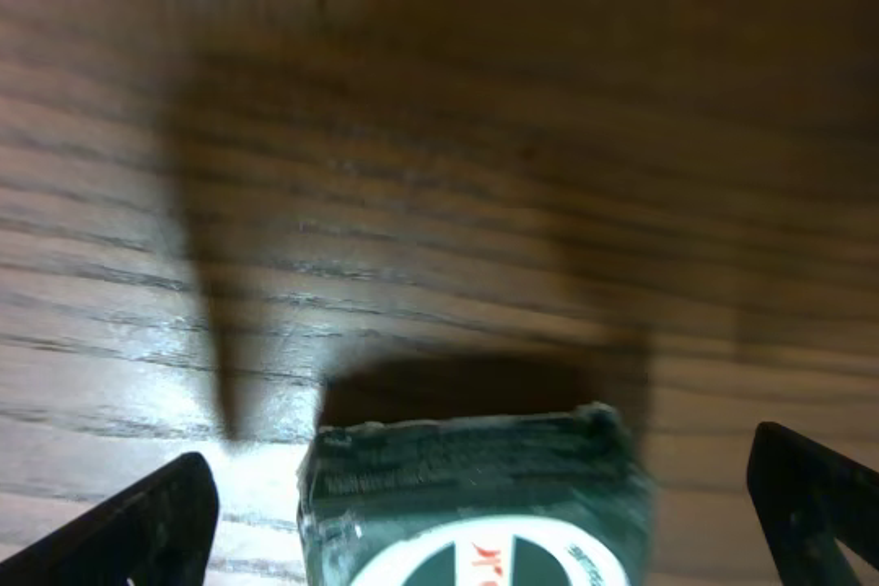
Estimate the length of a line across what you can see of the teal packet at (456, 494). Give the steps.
Physical size: about 6.2 cm
Edge pixels: (301, 494), (650, 494)
Apparent size = 650 - 301 = 349 px
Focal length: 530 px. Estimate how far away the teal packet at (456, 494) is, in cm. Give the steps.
Distance = focal length * physical size / apparent size = 530 * 6.2 / 349 = 9.4 cm
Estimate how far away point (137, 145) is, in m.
0.081
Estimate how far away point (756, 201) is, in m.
0.098
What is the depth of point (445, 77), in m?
0.083
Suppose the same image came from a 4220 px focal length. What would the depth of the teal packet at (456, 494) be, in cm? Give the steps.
Distance = focal length * physical size / apparent size = 4220 * 6.2 / 349 = 75.0 cm
